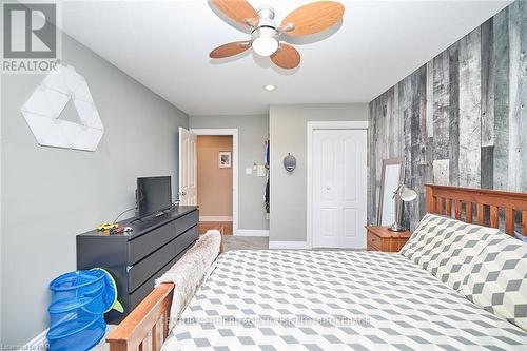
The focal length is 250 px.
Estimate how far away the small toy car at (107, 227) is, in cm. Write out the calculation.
Endpoints: (96, 228), (118, 226)
Real span ≈ 21.2 cm
Span in pixels = √((118 − 96)² + (228 − 226)²) = 22 px
Distance = focal length × real span ÷ span in pixels = 250 × 21.2 ÷ 22 = 240.9 cm
